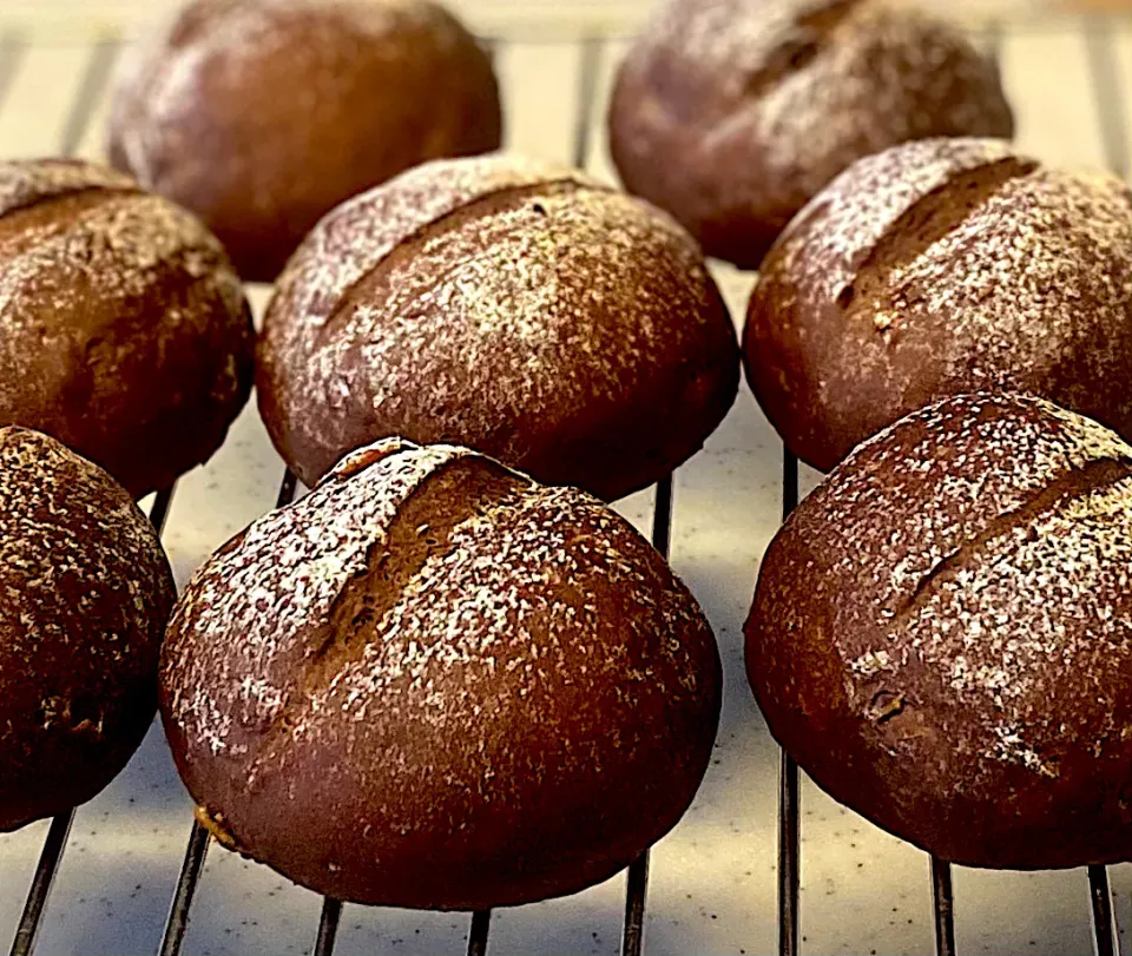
Ignore everything else; how wide is the round bread bun near 439,689?
=> 98 mm.
What depth would a depth sensor at the camera report for the round bread bun near 439,689?
=> 457 mm.
